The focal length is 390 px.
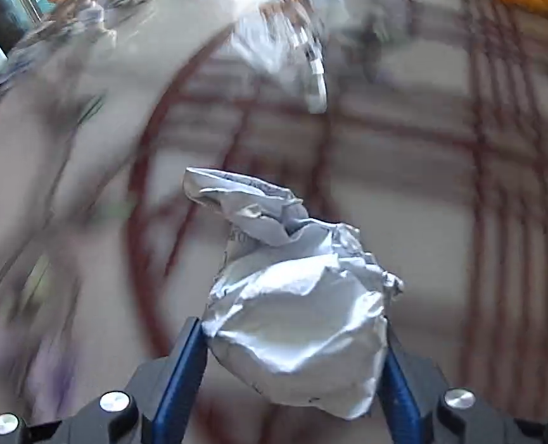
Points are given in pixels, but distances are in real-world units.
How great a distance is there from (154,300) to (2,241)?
0.120 meters

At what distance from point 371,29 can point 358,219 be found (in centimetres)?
15.7

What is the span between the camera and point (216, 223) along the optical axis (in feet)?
0.623

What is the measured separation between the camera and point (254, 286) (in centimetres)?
10.2

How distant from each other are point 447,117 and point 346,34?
9.7 cm

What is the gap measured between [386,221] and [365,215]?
11 mm

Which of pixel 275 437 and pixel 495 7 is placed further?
pixel 495 7

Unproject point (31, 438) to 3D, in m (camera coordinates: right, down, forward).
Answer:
(-0.056, 0.049, 0.066)

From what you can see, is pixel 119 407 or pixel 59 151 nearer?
pixel 119 407

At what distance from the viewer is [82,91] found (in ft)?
0.832

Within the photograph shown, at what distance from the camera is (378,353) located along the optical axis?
0.299 ft

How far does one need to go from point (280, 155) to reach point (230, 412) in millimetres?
129

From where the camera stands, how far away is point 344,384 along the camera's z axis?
0.295 feet

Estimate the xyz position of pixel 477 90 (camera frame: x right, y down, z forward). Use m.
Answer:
(0.129, -0.085, 0.215)

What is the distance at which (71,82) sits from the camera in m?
0.262

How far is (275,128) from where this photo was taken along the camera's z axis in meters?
0.214

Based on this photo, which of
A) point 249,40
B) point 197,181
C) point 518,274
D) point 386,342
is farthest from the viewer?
point 249,40

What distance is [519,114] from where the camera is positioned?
0.204 m

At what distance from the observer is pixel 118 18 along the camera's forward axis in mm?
299

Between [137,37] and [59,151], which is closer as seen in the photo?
[59,151]

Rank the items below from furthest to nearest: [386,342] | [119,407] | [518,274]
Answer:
[518,274] → [386,342] → [119,407]

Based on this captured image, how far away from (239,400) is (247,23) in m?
0.252

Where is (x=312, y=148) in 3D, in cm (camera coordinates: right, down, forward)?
(2.0, -3.9, 20.5)
